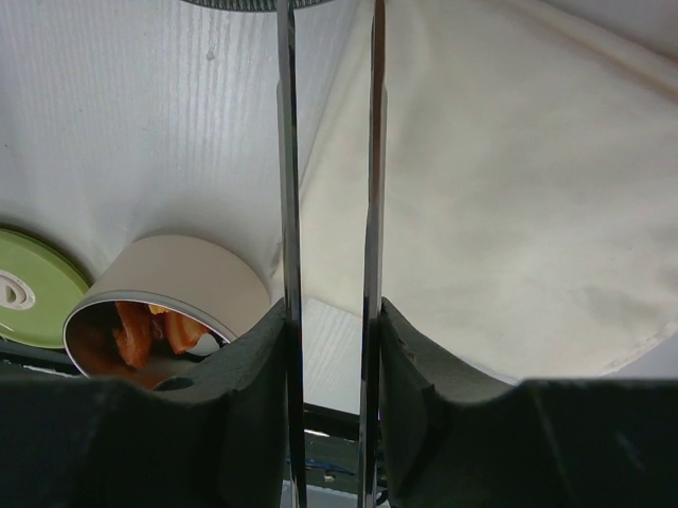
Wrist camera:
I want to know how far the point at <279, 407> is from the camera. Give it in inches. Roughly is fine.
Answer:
4 in
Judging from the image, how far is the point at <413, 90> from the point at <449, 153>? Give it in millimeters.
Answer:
37 mm
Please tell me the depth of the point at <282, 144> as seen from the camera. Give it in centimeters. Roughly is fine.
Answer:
22 cm
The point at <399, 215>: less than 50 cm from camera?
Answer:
yes
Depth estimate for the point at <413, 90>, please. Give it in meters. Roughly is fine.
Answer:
0.18 m
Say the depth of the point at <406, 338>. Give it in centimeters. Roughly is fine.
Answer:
10 cm
